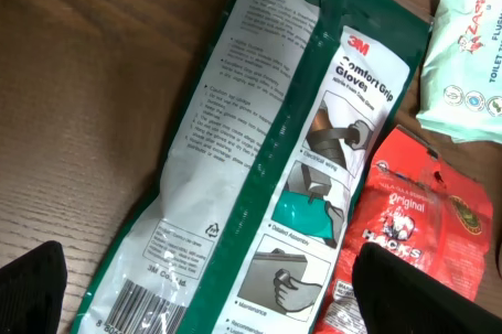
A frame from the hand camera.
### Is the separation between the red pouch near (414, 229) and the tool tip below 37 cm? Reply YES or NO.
YES

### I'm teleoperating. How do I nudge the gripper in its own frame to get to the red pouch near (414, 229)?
right: 12.7 cm / down: 7.4 cm / forward: 9.8 cm

